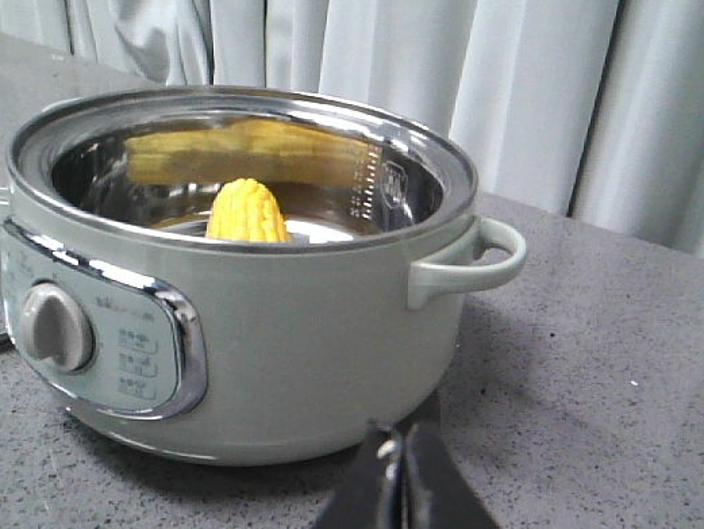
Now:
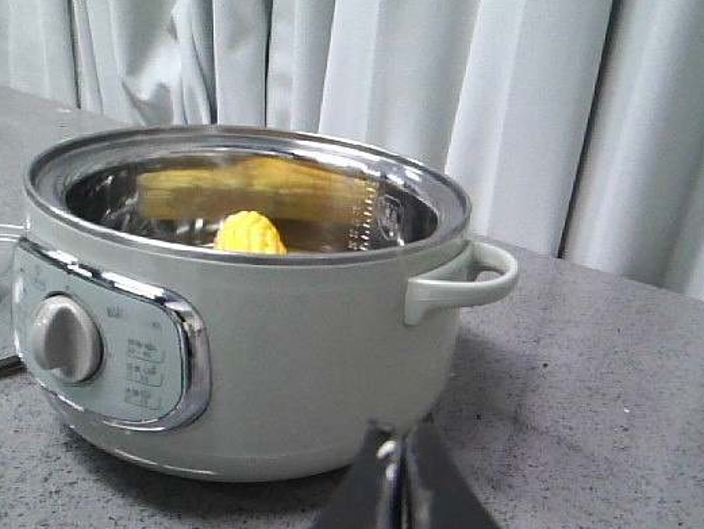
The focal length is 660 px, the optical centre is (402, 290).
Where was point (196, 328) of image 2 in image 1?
[189, 317]
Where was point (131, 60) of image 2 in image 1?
[124, 3]
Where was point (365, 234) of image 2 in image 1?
[367, 201]
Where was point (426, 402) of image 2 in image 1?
[429, 382]
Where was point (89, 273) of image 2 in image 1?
[76, 262]
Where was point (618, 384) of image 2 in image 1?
[626, 354]
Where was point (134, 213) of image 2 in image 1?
[123, 177]
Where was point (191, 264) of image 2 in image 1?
[181, 253]
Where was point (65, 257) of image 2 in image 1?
[51, 243]
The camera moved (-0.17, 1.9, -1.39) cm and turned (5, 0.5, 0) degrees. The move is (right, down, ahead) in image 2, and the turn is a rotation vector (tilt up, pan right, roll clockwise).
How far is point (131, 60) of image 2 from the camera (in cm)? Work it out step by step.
Match in image 1: (124, 3)
Lens distortion: small
Corrected for the turn = (124, 3) rotated by (-5, -0.5, 0) degrees = (127, 68)
Disparity in y = 68 − 60 = 8 px, too small to triangulate
Depth ≈ 93.4 cm
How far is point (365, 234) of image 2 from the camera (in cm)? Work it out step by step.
Match in image 1: (367, 201)
Lens distortion: small
Corrected for the turn = (367, 201) rotated by (-5, -0.5, 0) degrees = (362, 259)
Disparity in y = 259 − 234 = 25 px
Pixels from centre = 259 − 290 = -31 px
Depth = (focal length × move down − pixels from centre × move ahead) ÷ disparity = (660 × 1.9 − (-31) × (-1.39)) ÷ 25 = (1254 − 43.09) ÷ 25 = 1210.91 ÷ 25 = 48.4 cm
